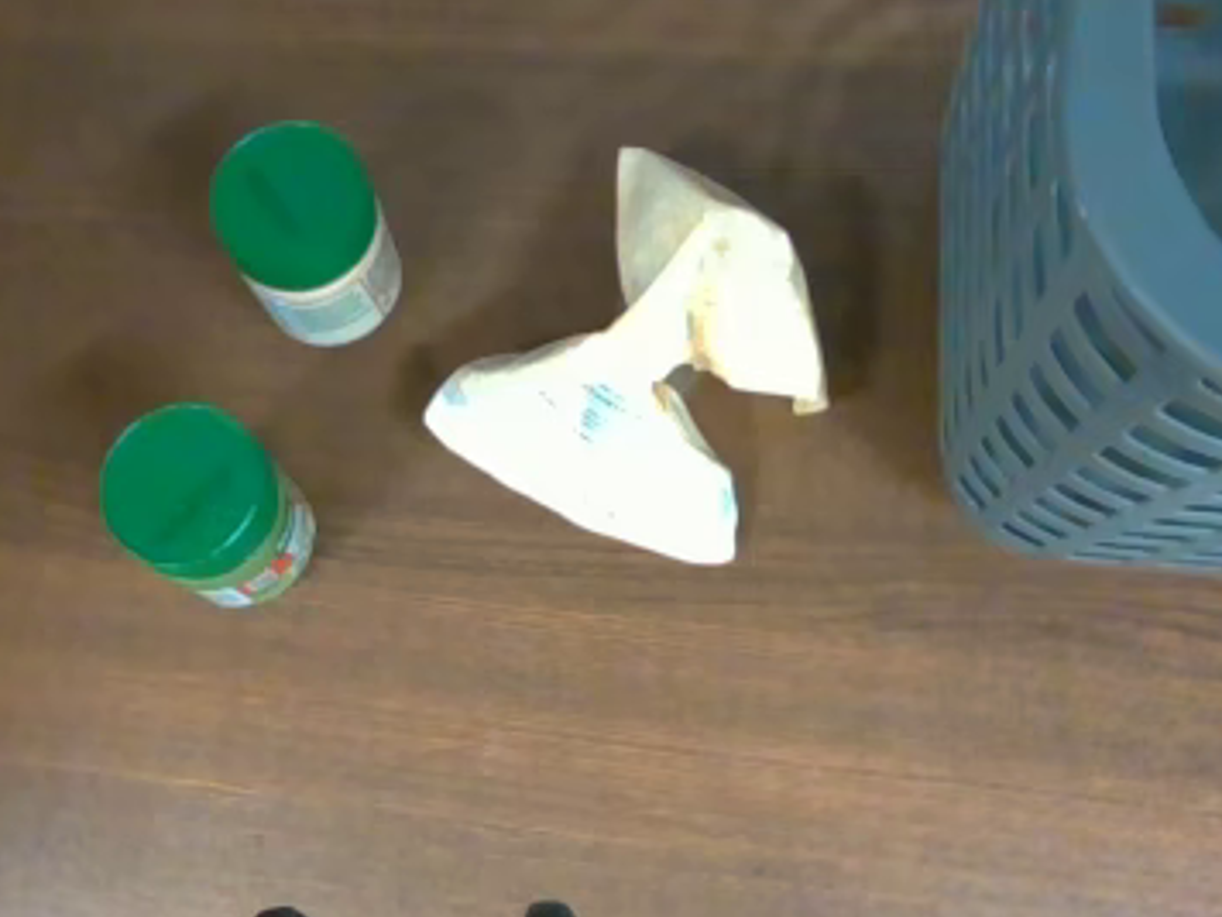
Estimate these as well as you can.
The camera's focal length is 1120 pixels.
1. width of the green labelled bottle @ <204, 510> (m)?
0.062 metres
